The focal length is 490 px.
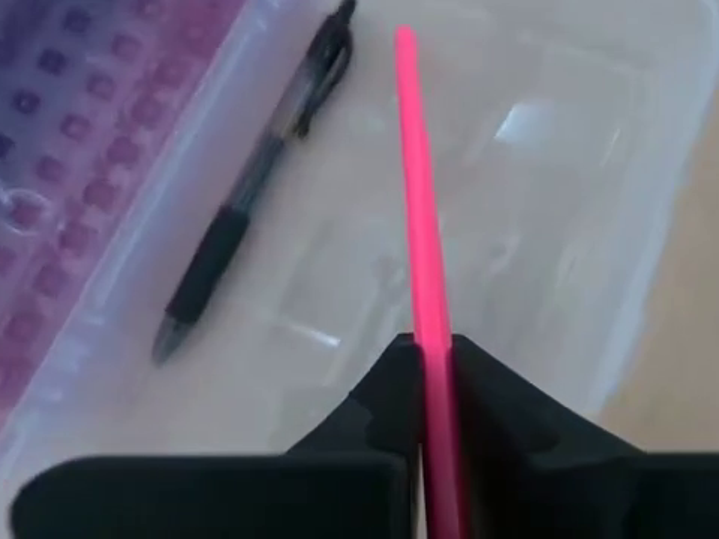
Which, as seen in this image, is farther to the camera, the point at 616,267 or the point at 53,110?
the point at 53,110

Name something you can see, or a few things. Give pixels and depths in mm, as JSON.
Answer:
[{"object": "thin pink pencil", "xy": [421, 256], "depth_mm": 106}, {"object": "black pen", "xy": [250, 202], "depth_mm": 163}]

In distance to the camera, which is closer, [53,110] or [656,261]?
[656,261]

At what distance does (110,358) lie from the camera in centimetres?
14.3

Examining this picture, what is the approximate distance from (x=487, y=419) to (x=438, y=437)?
0.017 m

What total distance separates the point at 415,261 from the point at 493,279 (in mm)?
56

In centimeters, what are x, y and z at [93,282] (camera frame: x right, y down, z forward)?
(-6.9, 0.3, 13.1)

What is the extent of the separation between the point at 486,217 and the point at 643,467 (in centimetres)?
12.9

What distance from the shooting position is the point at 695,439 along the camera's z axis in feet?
0.448

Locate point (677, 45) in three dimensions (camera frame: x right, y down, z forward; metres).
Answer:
(0.112, -0.079, 0.162)

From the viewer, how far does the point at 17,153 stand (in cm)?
16.8

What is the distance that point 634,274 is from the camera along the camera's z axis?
149 millimetres

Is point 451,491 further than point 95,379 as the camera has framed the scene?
No

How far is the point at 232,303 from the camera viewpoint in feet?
0.529

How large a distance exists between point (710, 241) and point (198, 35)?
18.9 centimetres

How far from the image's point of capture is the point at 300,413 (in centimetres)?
15.1

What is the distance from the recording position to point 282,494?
1.43 inches

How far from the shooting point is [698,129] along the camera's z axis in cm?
15.5
